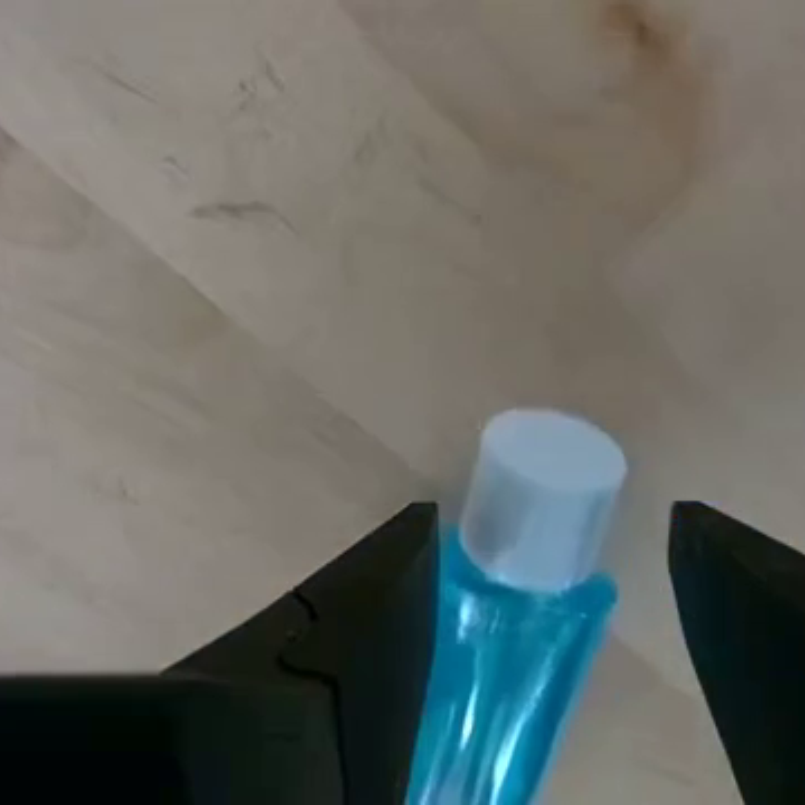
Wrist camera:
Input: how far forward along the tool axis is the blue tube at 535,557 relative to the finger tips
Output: The blue tube at 535,557: 14 mm.
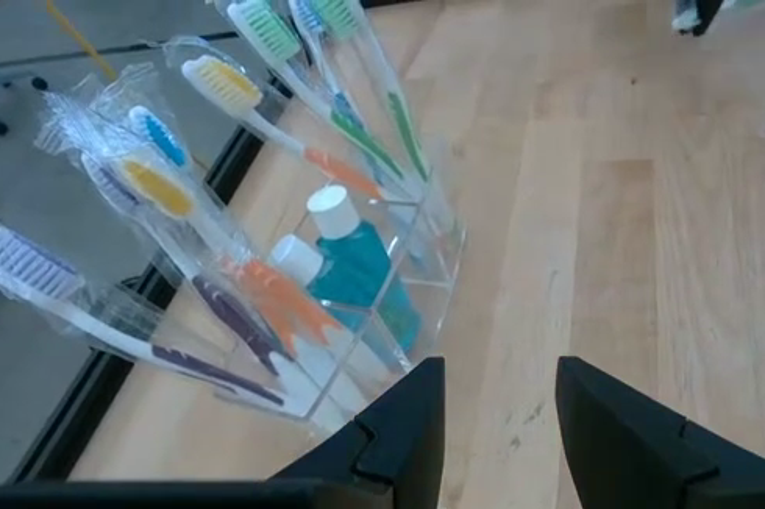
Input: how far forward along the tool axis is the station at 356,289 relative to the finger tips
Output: The station at 356,289: 150 mm.
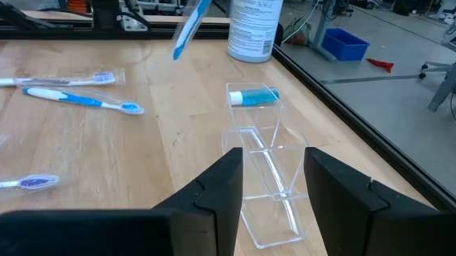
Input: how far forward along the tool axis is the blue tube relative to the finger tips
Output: The blue tube: 332 mm.
